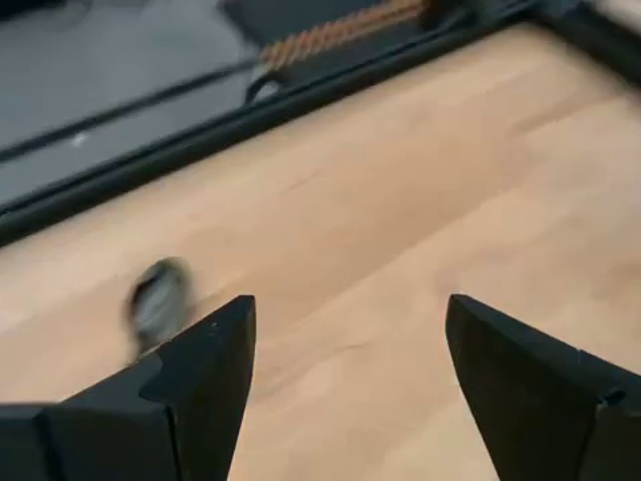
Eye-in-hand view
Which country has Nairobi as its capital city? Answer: Kenya
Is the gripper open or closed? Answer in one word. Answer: Open
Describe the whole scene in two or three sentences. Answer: Two dark gripper fingers reach in from the bottom corners above a light wooden surface. A shiny, spoon-like metal object lies near the left finger, partly hidden by it. Along the top is a black-edged grey area with a copper-coloured coiled or ridged piece, and the picture is rather blurry.
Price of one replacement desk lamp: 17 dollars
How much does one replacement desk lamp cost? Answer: 17 dollars
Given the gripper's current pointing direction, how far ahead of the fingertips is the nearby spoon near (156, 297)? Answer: Roughly 15.1 centimeters.
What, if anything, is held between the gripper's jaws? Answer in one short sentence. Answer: Nothing is held between the jaws.
